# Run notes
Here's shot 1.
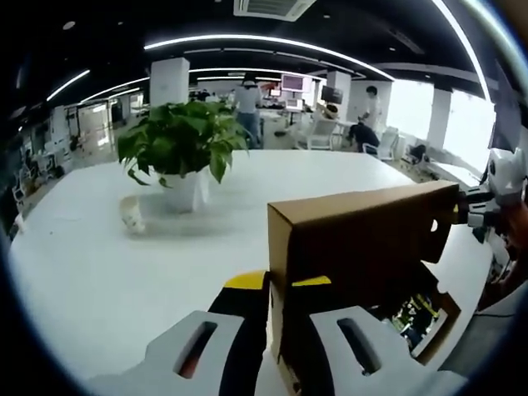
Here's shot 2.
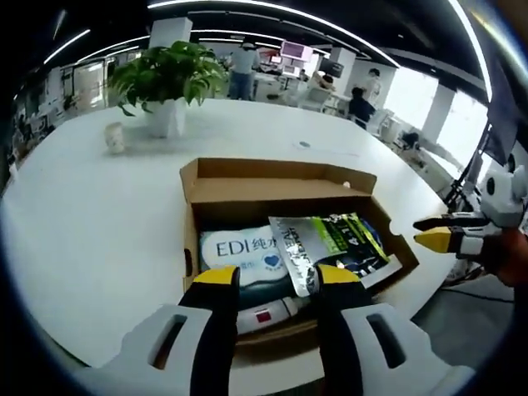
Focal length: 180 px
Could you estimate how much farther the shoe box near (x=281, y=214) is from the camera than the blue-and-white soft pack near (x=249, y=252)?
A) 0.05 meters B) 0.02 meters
A) 0.05 meters
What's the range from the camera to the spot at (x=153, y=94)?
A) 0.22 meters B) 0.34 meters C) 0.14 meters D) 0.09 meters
B) 0.34 meters
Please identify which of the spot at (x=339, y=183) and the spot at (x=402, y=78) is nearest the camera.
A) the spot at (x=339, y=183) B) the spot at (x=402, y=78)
A) the spot at (x=339, y=183)
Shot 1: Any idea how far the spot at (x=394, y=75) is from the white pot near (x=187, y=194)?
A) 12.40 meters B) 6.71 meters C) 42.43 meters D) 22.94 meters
B) 6.71 meters
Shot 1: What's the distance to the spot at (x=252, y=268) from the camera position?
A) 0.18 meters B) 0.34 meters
B) 0.34 meters
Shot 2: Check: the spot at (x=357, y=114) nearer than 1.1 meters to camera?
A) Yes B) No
B) No
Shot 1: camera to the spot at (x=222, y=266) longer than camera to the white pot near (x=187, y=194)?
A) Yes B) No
B) No
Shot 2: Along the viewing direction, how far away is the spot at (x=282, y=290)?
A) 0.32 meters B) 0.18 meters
B) 0.18 meters
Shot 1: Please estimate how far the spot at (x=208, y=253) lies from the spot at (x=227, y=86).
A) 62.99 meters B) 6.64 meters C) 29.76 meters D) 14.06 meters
B) 6.64 meters
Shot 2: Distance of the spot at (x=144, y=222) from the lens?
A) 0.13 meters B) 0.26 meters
B) 0.26 meters
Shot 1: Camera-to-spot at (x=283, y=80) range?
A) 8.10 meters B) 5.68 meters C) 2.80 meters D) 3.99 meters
C) 2.80 meters
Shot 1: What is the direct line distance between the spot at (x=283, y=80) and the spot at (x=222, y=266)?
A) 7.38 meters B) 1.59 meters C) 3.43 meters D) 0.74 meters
C) 3.43 meters
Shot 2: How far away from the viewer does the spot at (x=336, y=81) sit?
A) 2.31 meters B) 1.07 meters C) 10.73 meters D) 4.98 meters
D) 4.98 meters
